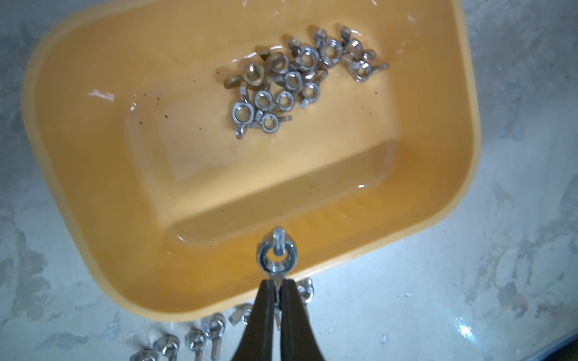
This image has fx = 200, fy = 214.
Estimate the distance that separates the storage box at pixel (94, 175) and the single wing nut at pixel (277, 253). 117 millimeters.
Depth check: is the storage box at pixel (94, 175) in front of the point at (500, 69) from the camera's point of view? Yes.
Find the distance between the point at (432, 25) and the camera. 129 millimeters.
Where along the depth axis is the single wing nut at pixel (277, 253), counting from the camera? 98 millimeters.
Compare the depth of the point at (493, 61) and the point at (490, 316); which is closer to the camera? The point at (493, 61).
